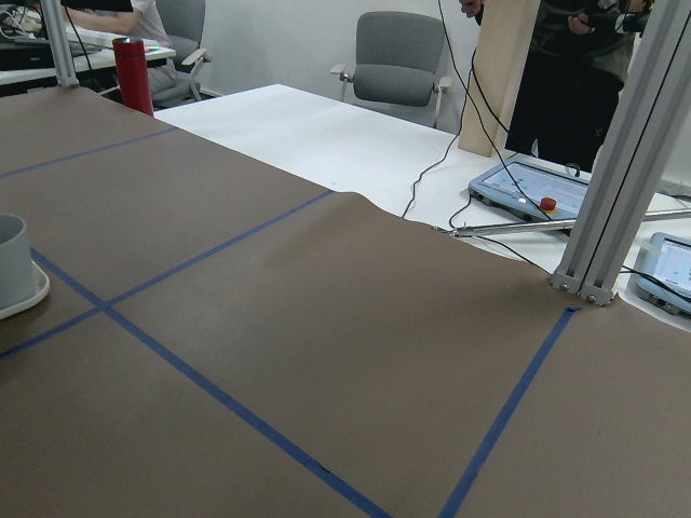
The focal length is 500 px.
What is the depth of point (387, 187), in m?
1.079
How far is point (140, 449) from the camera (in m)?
0.398
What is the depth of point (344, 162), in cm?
117.6
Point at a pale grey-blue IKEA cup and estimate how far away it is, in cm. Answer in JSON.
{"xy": [17, 285], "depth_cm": 51.2}
